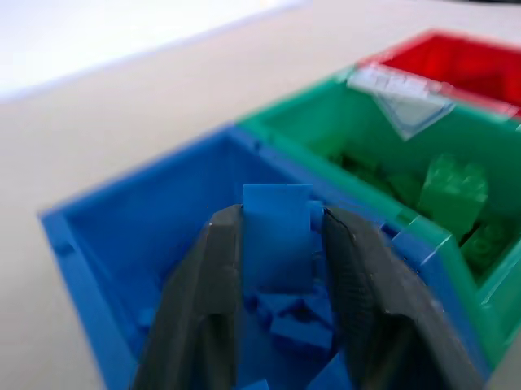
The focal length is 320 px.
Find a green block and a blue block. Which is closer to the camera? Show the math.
Green block: at (454, 192), depth ~ 19.8 cm
Blue block: at (278, 264), depth ~ 9.4 cm
Depths: 9.4 < 19.8
Closer: blue block
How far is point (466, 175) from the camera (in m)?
0.210
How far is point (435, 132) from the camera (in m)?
0.226
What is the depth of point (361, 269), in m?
0.062
